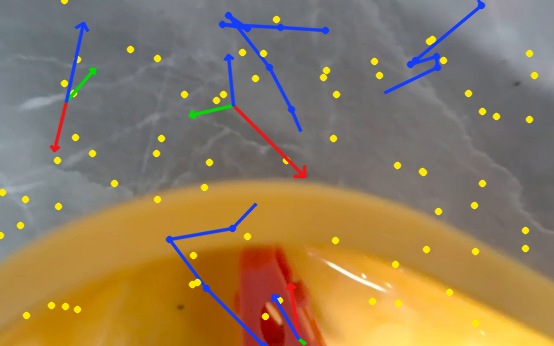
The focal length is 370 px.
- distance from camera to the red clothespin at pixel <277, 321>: 8.9 cm
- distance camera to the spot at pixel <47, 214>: 9.5 cm
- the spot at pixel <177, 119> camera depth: 9.8 cm
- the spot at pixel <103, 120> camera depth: 9.5 cm
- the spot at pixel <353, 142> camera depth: 10.6 cm
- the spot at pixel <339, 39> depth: 10.3 cm
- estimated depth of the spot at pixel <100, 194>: 9.7 cm
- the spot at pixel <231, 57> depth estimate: 9.9 cm
